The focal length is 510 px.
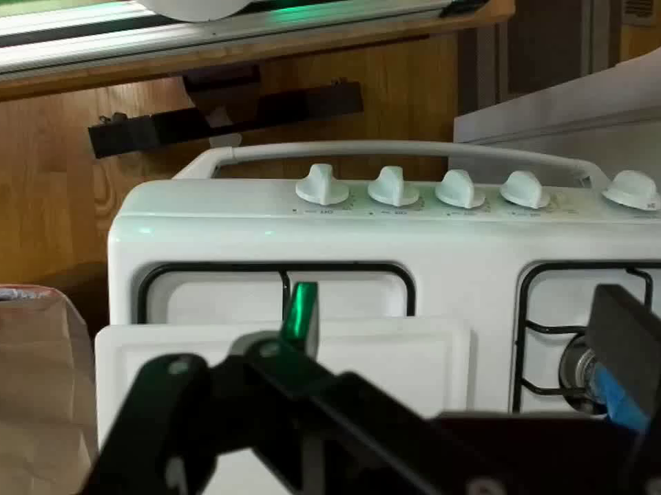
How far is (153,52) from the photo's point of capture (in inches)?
19.45

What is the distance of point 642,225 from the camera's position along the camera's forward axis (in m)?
0.494

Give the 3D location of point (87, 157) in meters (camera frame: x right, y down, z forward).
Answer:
(-0.618, -0.229, 1.323)

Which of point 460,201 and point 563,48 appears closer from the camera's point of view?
point 460,201

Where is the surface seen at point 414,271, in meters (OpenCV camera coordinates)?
(0.075, 0.021, 0.444)

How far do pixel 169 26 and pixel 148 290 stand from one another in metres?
0.251

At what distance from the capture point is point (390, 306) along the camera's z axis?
448mm

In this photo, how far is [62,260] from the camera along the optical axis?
135.6cm

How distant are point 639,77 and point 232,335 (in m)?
0.664

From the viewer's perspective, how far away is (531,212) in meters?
0.491

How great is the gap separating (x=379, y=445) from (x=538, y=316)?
45.0cm

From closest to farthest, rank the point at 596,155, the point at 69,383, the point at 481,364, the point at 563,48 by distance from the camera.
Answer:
1. the point at 481,364
2. the point at 596,155
3. the point at 69,383
4. the point at 563,48

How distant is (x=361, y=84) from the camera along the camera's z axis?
136.9 cm

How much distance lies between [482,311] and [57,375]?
709 millimetres

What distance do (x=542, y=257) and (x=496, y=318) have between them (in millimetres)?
72

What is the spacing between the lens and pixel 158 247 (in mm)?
410

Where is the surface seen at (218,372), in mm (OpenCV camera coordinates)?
(-25, 29, 116)

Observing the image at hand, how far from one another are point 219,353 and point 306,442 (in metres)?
0.301

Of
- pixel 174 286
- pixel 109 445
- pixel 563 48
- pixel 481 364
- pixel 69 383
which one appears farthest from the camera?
pixel 563 48

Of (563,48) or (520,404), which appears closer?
(520,404)

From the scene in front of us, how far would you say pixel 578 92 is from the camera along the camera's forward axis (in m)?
0.820

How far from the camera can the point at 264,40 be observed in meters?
0.494

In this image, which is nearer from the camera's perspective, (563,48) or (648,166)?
(648,166)
